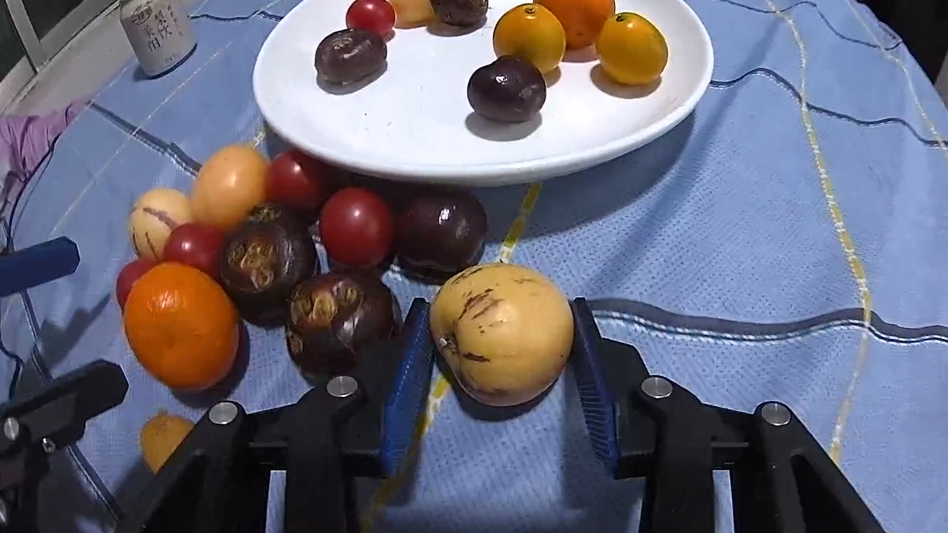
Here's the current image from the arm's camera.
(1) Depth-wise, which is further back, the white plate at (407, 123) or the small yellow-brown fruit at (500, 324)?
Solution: The white plate
